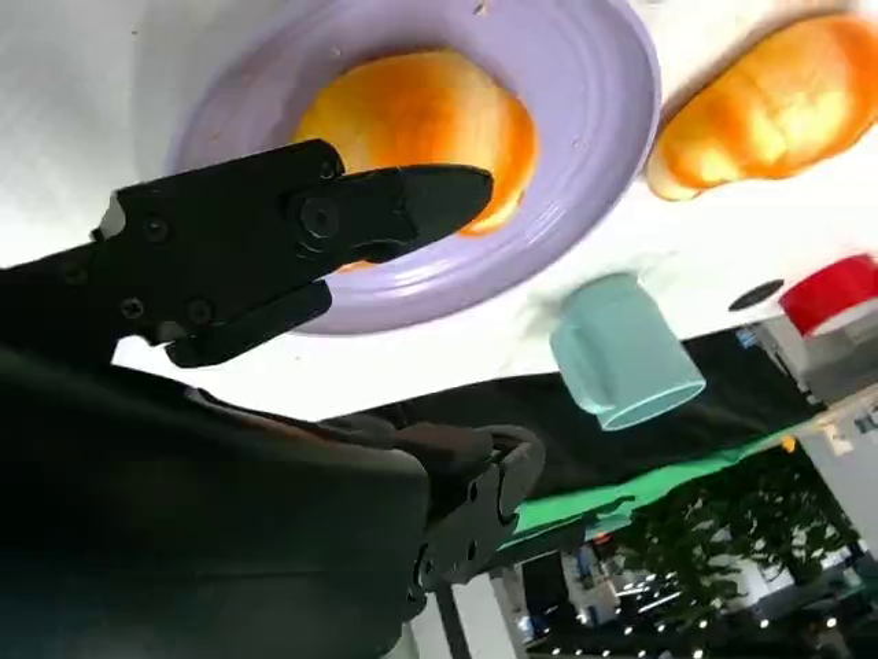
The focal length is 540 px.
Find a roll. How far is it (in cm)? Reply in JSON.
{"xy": [412, 131], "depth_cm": 16.1}
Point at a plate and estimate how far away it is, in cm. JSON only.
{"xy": [591, 83], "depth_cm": 20.5}
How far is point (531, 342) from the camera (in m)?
0.461
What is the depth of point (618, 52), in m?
0.186
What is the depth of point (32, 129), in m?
0.163
